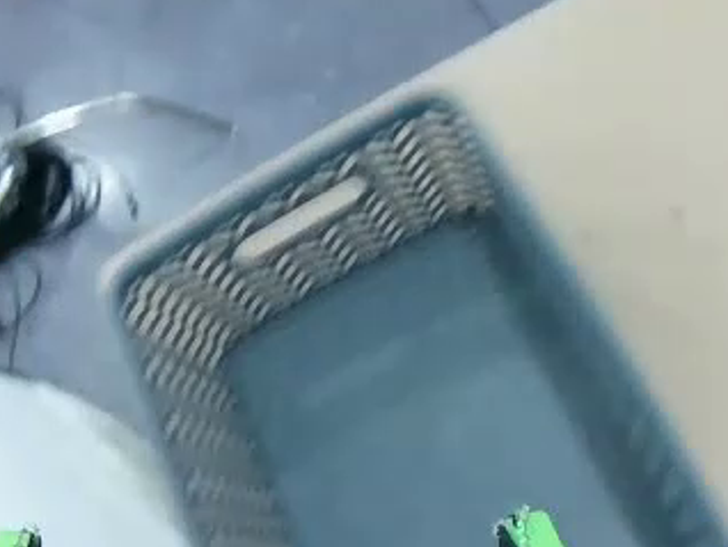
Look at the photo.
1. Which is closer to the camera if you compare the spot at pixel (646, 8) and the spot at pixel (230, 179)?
The spot at pixel (646, 8) is nearer.
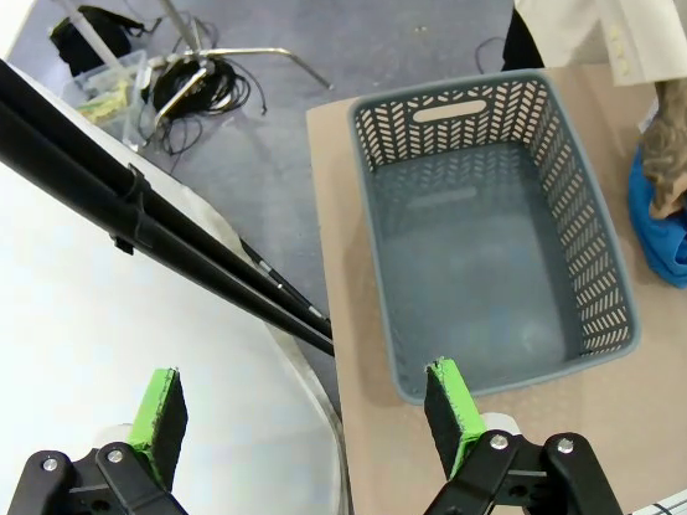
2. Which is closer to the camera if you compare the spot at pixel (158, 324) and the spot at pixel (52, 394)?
The spot at pixel (52, 394) is nearer.
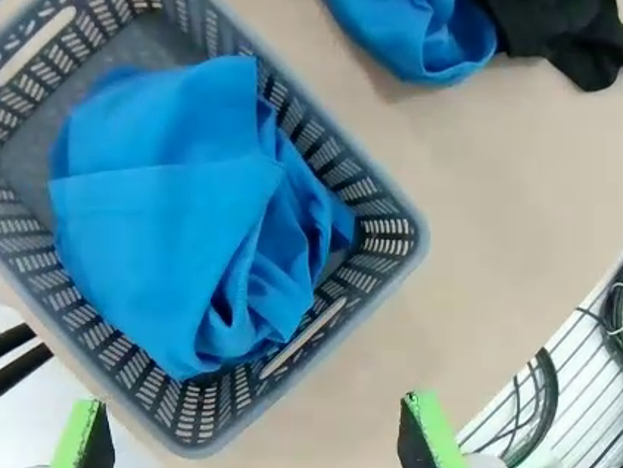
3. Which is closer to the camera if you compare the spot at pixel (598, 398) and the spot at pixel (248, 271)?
The spot at pixel (248, 271) is nearer.
